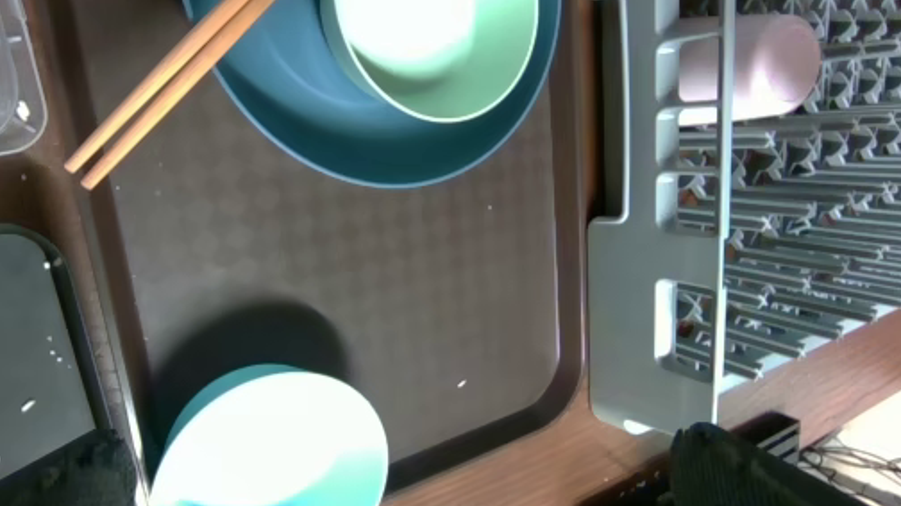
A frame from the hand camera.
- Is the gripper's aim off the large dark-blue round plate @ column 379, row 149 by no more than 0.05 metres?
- yes
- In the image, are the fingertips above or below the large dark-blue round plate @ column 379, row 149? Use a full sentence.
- In the image, the fingertips are below the large dark-blue round plate @ column 379, row 149.
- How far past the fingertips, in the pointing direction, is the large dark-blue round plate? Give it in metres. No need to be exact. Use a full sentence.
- Depth-wise, along the approach, the large dark-blue round plate lies in front of the fingers by 0.24 metres.
